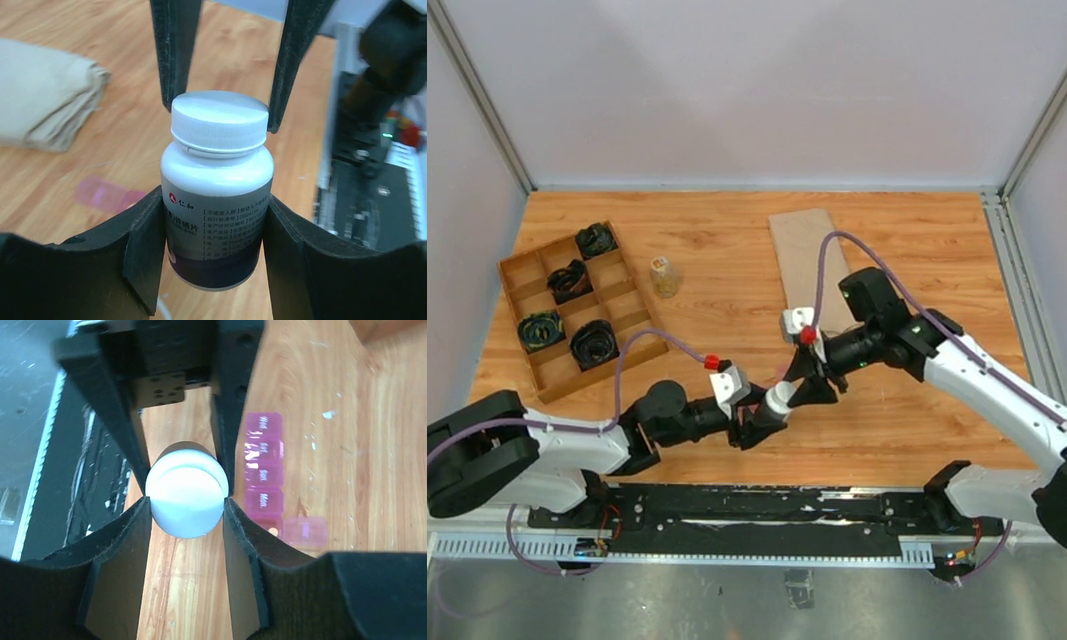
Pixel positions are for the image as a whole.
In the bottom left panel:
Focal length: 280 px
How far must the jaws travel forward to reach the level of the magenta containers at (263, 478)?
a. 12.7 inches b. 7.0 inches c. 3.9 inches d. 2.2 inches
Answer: c
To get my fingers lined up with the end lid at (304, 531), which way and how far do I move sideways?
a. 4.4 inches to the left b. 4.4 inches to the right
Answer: b
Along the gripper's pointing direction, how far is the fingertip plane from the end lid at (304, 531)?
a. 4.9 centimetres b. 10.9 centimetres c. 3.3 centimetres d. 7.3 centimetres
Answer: a
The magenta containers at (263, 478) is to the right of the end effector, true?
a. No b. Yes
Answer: b
